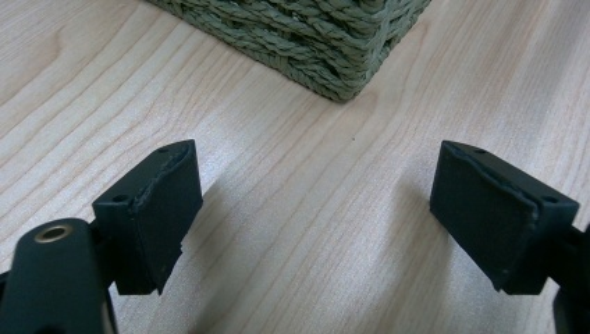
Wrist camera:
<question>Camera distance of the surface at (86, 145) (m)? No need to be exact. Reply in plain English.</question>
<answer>Looking through the camera, the surface at (86, 145) is about 0.11 metres away.</answer>
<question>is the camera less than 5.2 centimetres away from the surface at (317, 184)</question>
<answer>No.</answer>
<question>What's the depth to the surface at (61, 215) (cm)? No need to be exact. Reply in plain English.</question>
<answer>From the viewpoint of this photo, the surface at (61, 215) is 10 centimetres away.</answer>
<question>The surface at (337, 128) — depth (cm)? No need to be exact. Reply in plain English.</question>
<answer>The surface at (337, 128) appears at a camera distance of 11 centimetres.</answer>
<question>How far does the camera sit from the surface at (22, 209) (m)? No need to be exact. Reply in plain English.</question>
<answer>The estimated depth of the surface at (22, 209) from the camera is 0.10 metres.</answer>
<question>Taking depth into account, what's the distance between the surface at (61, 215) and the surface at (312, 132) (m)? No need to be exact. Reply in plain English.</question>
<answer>Going straight from the surface at (61, 215) to the surface at (312, 132) covers 0.09 metres.</answer>
